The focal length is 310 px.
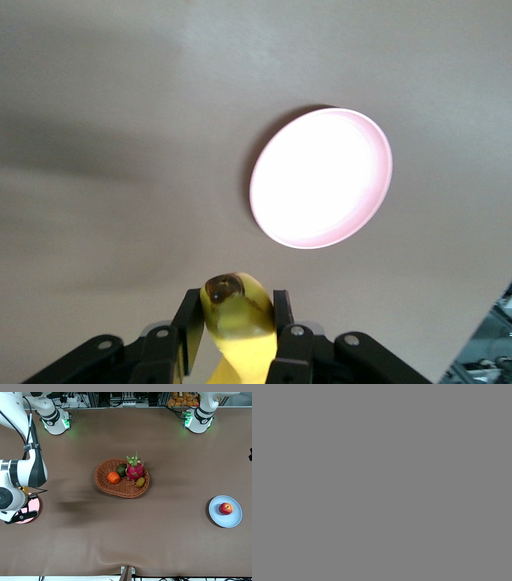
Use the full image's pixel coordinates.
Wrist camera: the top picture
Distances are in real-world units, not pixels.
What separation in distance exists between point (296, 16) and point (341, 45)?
0.062 m

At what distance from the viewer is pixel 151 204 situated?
0.372 meters

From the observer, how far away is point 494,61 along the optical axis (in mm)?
413

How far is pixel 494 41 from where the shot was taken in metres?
0.400

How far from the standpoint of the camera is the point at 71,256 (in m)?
0.372

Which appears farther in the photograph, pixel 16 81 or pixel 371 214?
pixel 371 214

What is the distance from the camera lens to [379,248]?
0.505 metres

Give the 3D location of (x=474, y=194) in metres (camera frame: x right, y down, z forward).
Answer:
(0.361, 0.001, 0.511)

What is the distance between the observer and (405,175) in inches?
17.95

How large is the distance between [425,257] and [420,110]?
0.895ft

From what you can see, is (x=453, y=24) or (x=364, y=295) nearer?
(x=453, y=24)

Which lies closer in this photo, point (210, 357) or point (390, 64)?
point (390, 64)

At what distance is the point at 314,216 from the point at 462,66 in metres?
0.277

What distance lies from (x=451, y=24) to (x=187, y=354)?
456 millimetres

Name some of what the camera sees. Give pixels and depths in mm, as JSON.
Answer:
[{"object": "banana", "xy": [237, 320], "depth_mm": 142}, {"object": "pink plate", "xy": [322, 178], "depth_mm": 412}]

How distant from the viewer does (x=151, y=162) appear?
351mm

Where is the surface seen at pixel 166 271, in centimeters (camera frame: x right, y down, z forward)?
(-12.4, 10.4, 41.6)

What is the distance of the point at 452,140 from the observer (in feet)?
1.482
